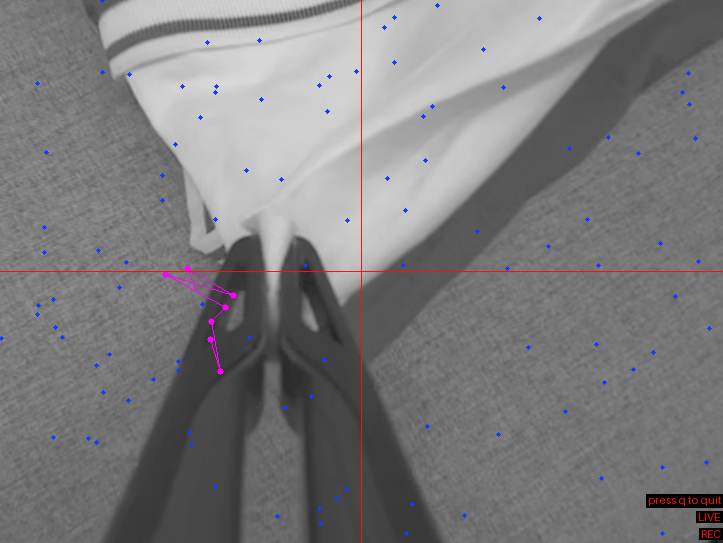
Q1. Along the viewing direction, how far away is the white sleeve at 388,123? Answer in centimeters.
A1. The camera is 13.1 cm from the white sleeve at 388,123.

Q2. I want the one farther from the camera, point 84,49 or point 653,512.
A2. Point 653,512 is more distant.

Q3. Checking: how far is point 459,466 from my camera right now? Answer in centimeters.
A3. Roughly 17.3 cm.

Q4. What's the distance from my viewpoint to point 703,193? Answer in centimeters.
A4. 19.6 cm, roughly.

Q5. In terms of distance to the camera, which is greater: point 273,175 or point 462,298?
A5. Point 462,298 is the more distant one.

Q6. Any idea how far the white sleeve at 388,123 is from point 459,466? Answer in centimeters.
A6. Straight line: 9.7 cm.

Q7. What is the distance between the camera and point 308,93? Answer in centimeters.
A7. I'd estimate 14.6 cm.

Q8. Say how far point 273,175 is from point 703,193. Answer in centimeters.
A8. Looks like 13.6 cm.

